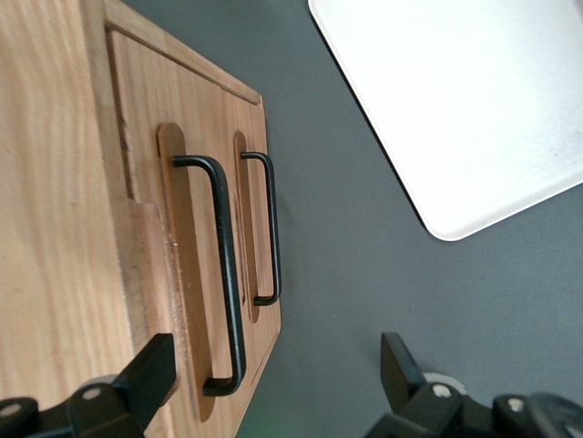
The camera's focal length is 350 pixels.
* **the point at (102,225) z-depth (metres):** 0.167
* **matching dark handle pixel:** (273,229)
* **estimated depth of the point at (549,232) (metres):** 0.455
